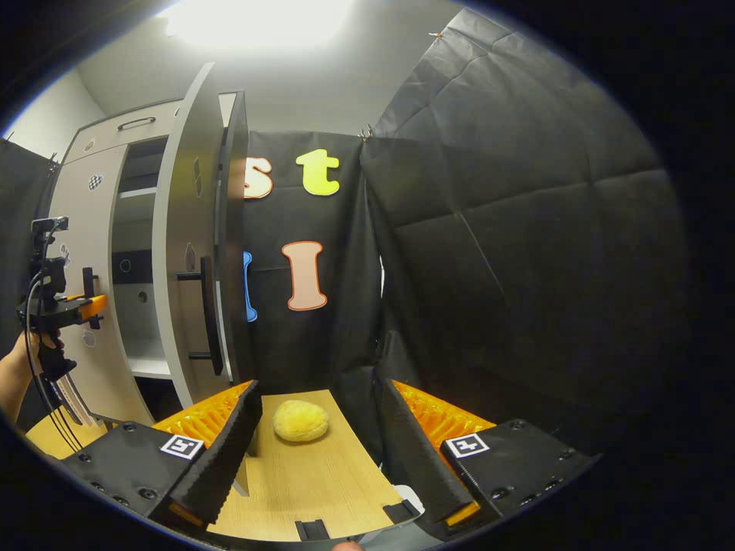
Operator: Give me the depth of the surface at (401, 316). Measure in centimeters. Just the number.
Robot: 94.7
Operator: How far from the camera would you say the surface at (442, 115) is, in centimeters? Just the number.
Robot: 48.7
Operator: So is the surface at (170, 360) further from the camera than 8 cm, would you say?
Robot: Yes
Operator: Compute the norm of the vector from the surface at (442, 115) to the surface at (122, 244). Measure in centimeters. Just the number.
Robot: 101.2
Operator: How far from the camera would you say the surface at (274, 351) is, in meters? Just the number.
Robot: 0.948
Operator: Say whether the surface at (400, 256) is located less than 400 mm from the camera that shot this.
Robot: No
